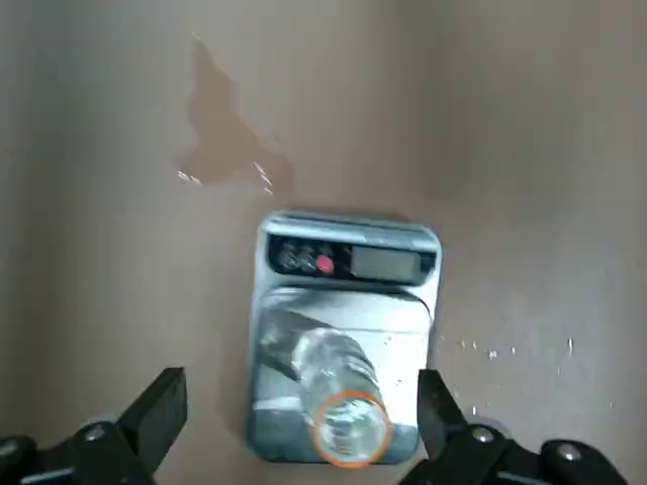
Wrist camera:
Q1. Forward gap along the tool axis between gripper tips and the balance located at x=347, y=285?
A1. 0.17 m

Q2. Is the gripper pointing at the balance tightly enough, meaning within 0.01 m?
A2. nope

